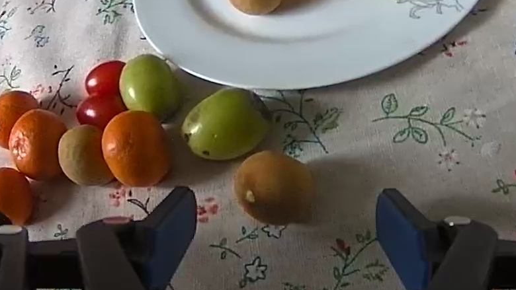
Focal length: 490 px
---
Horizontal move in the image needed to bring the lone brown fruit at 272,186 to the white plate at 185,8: left.
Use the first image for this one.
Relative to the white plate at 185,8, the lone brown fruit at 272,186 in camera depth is closer.
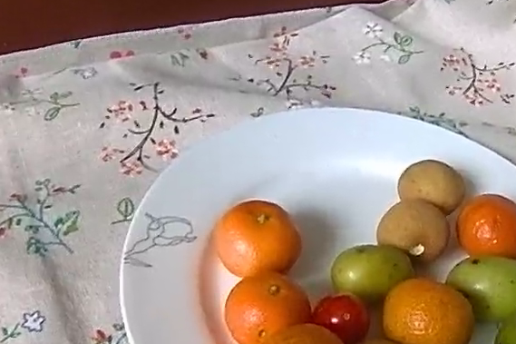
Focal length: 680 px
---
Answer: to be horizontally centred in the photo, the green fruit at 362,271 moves left.
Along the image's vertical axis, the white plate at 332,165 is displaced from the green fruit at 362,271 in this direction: up.
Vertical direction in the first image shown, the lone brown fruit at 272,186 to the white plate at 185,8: up.
